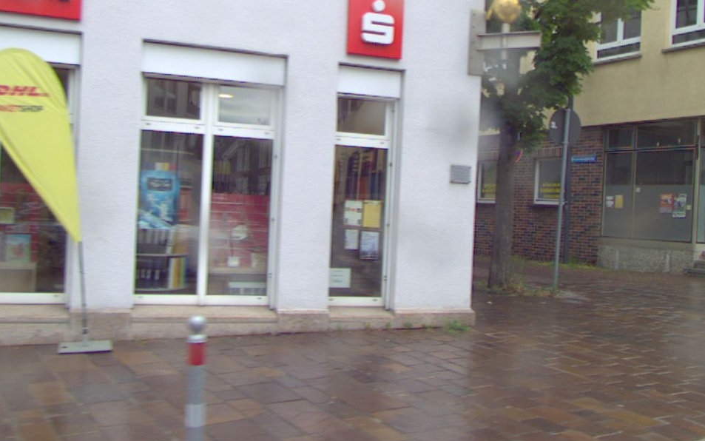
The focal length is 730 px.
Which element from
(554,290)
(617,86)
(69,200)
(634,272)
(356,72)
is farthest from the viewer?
(617,86)

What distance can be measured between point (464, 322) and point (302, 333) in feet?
6.24

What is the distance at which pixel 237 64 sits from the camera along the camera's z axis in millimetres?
7579

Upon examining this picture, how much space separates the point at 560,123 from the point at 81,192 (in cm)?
783

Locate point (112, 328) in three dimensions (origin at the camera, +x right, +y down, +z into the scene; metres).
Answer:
(-2.37, 1.02, 7.03)

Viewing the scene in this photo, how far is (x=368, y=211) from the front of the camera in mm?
8439

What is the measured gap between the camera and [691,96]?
54.8 feet

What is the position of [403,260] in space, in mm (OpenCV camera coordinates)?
(565, 433, 8334)

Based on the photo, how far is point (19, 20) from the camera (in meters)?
6.75

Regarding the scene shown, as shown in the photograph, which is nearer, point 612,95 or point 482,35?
point 482,35

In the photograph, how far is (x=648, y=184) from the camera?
58.3 feet

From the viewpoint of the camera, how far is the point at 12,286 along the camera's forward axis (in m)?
6.93

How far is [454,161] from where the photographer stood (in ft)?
27.9

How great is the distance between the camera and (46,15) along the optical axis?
676 cm

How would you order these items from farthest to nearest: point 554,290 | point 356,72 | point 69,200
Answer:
point 554,290 > point 356,72 > point 69,200

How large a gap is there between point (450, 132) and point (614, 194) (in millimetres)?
11353

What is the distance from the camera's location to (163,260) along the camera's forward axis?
303 inches

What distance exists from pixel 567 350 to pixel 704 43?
38.7 feet

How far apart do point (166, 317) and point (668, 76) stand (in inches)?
549

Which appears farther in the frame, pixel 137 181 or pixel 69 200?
pixel 137 181

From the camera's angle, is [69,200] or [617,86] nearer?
[69,200]

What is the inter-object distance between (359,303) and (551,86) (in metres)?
5.47

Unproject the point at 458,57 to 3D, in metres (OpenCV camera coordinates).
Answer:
(1.20, -1.81, 8.50)
